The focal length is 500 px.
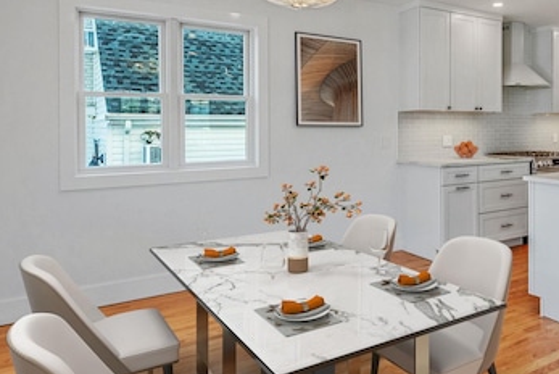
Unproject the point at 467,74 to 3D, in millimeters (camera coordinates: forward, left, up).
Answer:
(4942, -2000, 1183)

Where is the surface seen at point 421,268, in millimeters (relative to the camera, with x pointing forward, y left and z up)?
(4494, -1301, -739)

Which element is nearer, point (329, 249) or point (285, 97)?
point (329, 249)

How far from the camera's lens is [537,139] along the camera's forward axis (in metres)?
6.02

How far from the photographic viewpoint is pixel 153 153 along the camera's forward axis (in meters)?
4.12

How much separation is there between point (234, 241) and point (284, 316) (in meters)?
1.14

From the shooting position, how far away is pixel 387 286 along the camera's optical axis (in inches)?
73.4

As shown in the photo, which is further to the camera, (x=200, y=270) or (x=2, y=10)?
(x=2, y=10)

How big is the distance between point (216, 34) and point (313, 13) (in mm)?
881

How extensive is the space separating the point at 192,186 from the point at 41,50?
55.4 inches

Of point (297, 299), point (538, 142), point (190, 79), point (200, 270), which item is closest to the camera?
point (297, 299)

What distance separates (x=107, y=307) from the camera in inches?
157

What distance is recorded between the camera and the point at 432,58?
471 cm

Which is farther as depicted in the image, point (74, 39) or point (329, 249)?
point (74, 39)

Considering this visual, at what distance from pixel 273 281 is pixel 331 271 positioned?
0.25 metres

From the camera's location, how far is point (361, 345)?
1.40 meters

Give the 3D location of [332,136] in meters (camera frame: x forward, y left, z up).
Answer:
(4.64, -0.51, 0.48)

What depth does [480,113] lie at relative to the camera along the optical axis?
5.46 metres

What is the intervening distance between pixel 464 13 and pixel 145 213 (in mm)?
3607

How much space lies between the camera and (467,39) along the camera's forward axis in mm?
4884

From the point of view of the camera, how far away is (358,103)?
471cm

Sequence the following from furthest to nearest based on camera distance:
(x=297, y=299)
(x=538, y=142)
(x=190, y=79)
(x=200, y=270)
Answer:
(x=538, y=142)
(x=190, y=79)
(x=200, y=270)
(x=297, y=299)

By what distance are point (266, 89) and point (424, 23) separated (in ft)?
5.73
